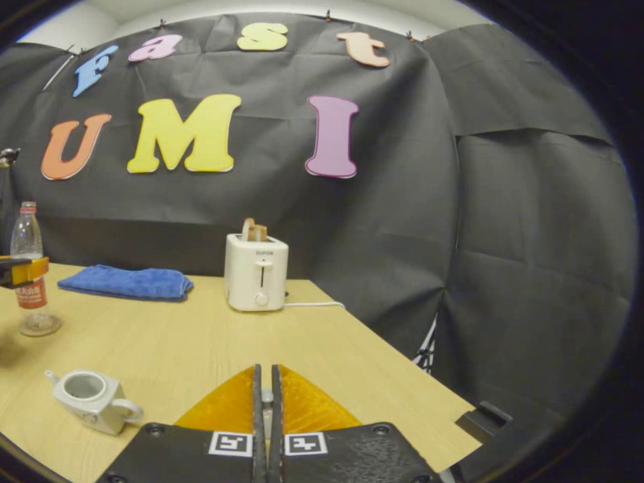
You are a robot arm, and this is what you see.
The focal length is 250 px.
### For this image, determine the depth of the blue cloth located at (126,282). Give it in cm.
52.1 centimeters.

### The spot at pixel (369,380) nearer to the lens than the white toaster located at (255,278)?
Yes.

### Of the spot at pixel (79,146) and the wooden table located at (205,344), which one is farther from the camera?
The spot at pixel (79,146).

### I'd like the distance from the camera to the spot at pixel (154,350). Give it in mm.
297 millimeters.

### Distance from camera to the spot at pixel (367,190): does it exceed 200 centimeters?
No.

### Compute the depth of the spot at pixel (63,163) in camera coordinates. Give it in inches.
20.3 inches.

